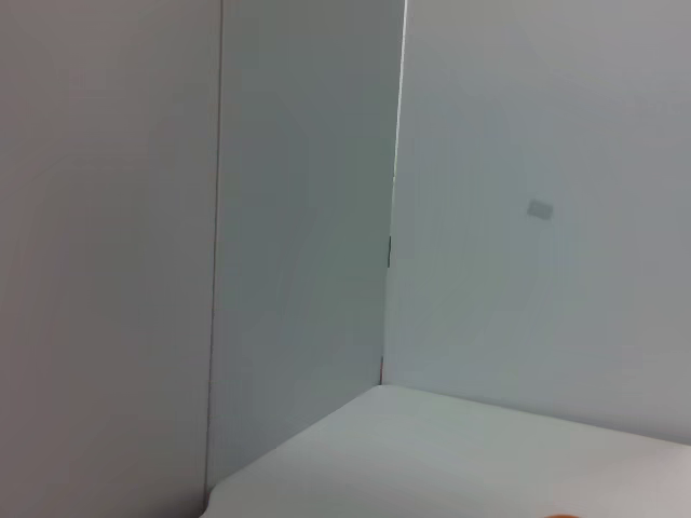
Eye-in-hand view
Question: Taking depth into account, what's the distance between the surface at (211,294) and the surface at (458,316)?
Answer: About 46.1 centimetres

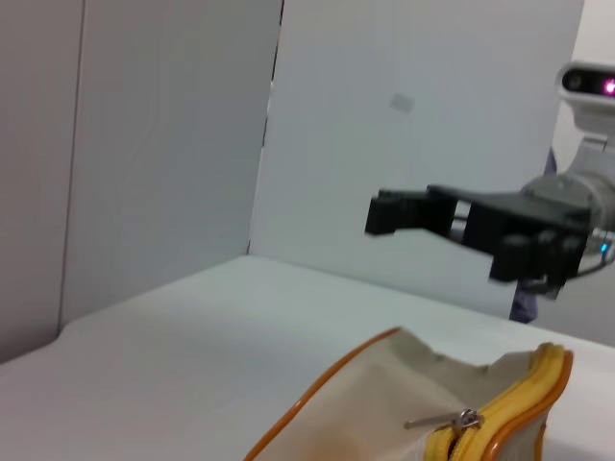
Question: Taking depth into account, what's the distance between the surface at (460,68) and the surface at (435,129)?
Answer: About 8.9 centimetres

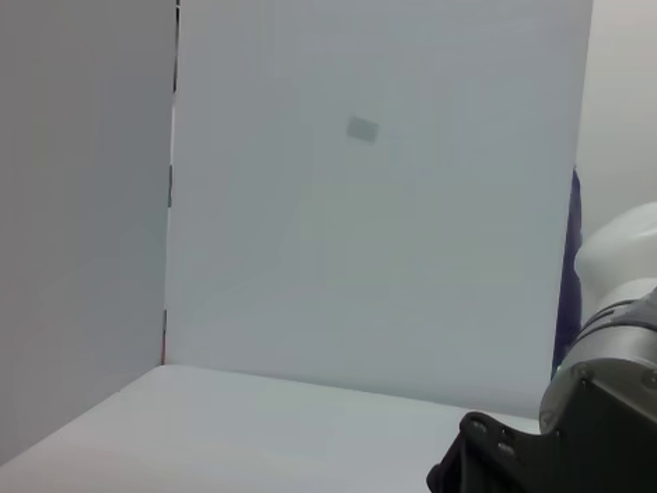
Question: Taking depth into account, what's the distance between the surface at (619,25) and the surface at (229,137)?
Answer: About 72.1 centimetres

